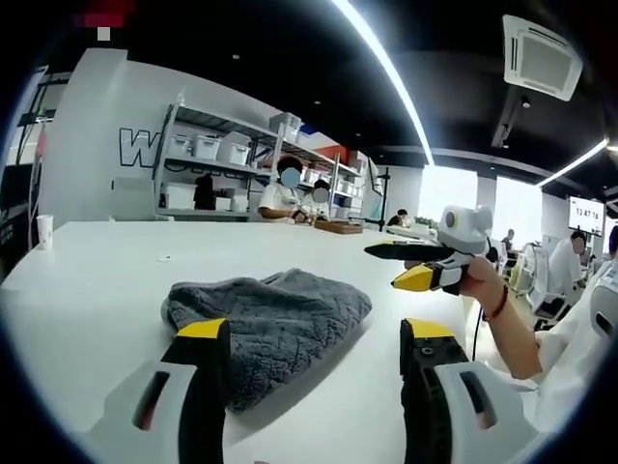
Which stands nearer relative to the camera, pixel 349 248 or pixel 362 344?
pixel 362 344

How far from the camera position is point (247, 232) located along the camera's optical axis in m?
0.941

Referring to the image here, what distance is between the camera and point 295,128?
286.9 centimetres

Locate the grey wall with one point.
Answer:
(87, 145)

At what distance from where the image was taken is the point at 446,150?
158.73 inches

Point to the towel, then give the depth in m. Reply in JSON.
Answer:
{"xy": [270, 324], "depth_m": 0.176}

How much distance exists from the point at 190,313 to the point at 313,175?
142.76 inches

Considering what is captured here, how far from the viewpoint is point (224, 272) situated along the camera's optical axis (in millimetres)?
406

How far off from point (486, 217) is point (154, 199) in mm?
2218

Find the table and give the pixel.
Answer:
(106,271)

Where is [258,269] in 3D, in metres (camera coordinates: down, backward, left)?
(0.088, -0.466, 0.128)

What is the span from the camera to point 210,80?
2.092 metres

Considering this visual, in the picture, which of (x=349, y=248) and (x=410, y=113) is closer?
(x=349, y=248)

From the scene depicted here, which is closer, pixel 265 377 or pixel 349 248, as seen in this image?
pixel 265 377

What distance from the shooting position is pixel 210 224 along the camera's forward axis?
1.003 meters

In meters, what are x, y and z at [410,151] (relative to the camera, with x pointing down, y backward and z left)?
(-2.213, -4.830, -2.707)

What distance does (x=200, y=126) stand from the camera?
2.162 metres

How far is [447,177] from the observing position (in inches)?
182.46

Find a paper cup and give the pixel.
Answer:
[44,230]

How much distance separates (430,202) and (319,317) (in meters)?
5.758

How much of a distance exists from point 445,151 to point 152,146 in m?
5.920
